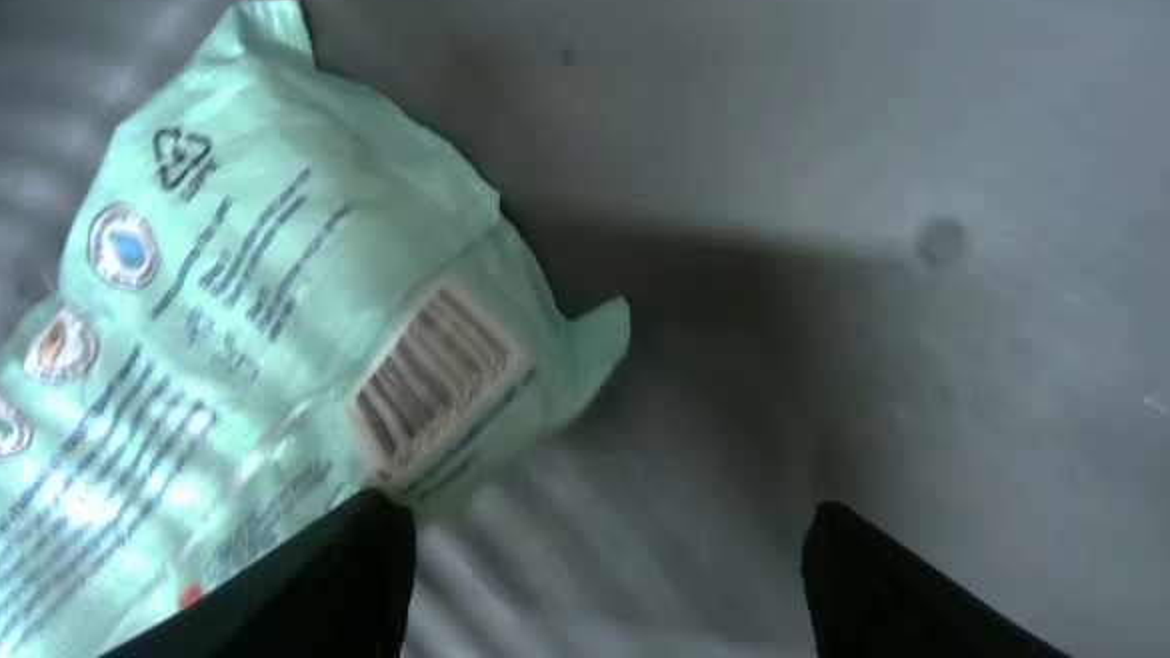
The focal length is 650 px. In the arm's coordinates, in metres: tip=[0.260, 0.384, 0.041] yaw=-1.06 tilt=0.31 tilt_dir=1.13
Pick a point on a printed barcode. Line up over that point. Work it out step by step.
Printed barcode: at (431, 371)
Going straight down, the gripper lands at: (615, 476)
Offset right in the picture: about -0.023 m
Offset up in the picture: about 0.024 m
Picture right, in the arm's axes = (cos(yaw), sin(yaw)) = (cos(-1.06), sin(-1.06)) = (0.489, -0.872)
Picture up, in the arm's axes = (-sin(yaw), cos(yaw)) = (0.872, 0.489)
Move = offset right * picture right + offset up * picture up = -0.023 * (0.489, -0.872) + 0.024 * (0.872, 0.489) = (0.010, 0.032) m
Goal = tip + move = (0.260, 0.384) + (0.010, 0.032) = (0.270, 0.416) m
Length of the move = sqrt(0.010^2 + 0.032^2) = 0.034 m
Lined up already (within 0.02 m)? 0.034 >= 0.02, so no
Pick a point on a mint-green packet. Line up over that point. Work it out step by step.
Mint-green packet: at (223, 339)
Going straight down, the gripper lands at: (615, 476)
Offset right in the picture: about -0.055 m
Offset up in the picture: about 0.027 m
Picture right, in the arm's axes = (cos(yaw), sin(yaw)) = (cos(-1.06), sin(-1.06)) = (0.489, -0.872)
Picture up, in the arm's axes = (-sin(yaw), cos(yaw)) = (0.872, 0.489)
Move = offset right * picture right + offset up * picture up = -0.055 * (0.489, -0.872) + 0.027 * (0.872, 0.489) = (-0.003, 0.061) m
Goal = tip + move = (0.260, 0.384) + (-0.003, 0.061) = (0.257, 0.445) m
Length of the move = sqrt((-0.003)^2 + 0.061^2) = 0.061 m
Lined up already (within 0.02 m)? 0.061 >= 0.02, so no
